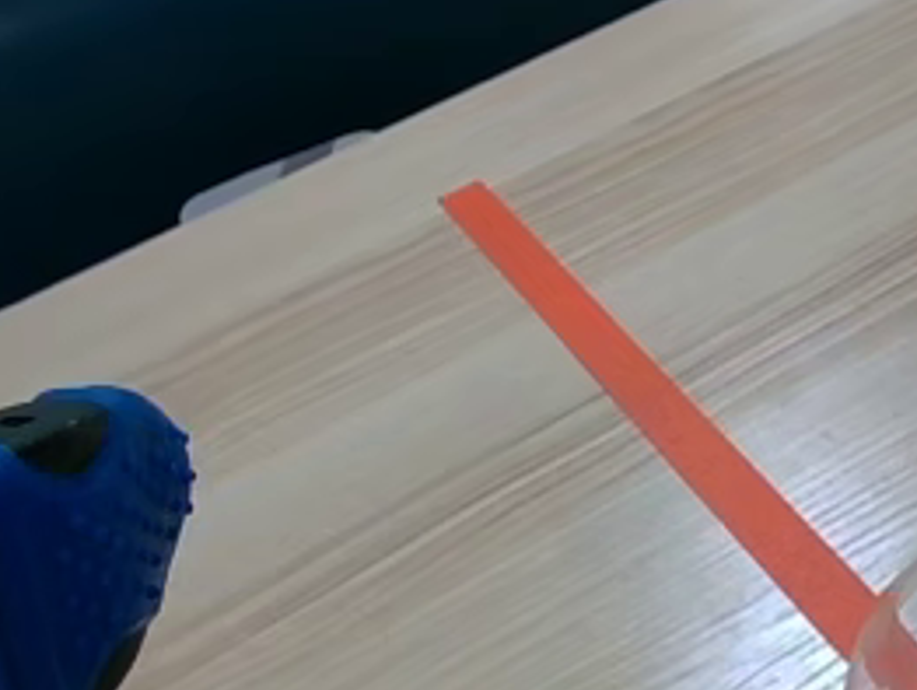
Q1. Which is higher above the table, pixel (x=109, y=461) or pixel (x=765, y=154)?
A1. Pixel (x=109, y=461).

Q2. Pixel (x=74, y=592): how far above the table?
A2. 24.9 centimeters.

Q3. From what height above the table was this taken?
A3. 32.3 centimeters.

